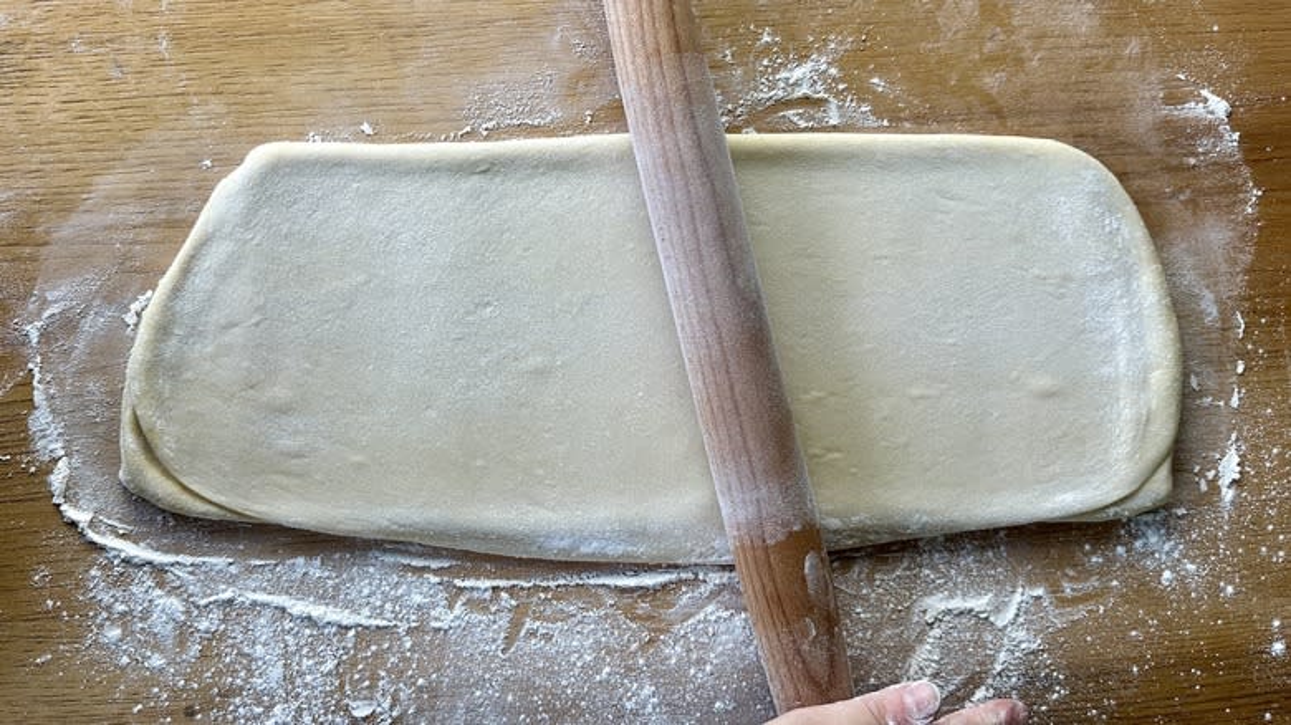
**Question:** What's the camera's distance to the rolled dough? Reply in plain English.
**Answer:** Approximately 58.3cm.

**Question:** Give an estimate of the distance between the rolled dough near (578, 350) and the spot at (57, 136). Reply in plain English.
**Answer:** It comes to 26.6cm.

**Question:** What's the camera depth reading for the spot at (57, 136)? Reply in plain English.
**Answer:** Its depth is about 60.7cm.

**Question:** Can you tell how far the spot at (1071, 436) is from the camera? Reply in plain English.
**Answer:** I'd say 58.7cm.

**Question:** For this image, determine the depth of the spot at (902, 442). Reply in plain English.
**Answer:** About 58.2cm.

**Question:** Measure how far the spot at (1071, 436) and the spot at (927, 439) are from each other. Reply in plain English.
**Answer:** approx 6.6cm

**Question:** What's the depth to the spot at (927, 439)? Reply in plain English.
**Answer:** That's 58.2cm.

